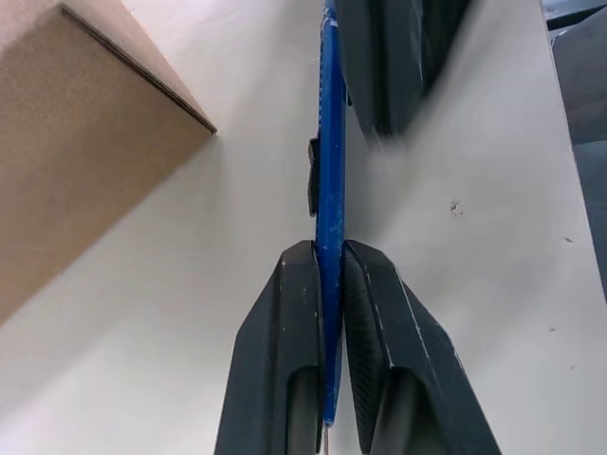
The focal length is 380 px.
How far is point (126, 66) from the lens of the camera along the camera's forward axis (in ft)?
0.242

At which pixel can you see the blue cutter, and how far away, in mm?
[330,161], 98 mm

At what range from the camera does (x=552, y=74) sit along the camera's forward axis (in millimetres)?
111

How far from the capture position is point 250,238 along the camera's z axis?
4.89 inches

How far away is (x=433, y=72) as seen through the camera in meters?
0.073

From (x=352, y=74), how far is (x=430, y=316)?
5.1 centimetres

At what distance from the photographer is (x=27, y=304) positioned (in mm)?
153

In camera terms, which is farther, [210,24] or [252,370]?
[210,24]

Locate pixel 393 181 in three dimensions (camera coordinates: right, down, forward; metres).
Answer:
(0.028, -0.015, 0.115)

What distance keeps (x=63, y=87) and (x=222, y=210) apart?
6.7 cm

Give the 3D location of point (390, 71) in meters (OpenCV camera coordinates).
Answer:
(0.017, -0.031, 0.074)

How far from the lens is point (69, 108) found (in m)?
0.073

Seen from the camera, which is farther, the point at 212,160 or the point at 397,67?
the point at 212,160

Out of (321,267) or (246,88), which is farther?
(246,88)

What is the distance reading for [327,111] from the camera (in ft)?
0.330

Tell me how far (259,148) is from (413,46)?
0.069 metres

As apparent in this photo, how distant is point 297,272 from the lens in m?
0.076

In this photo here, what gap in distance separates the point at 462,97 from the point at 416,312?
8.0cm
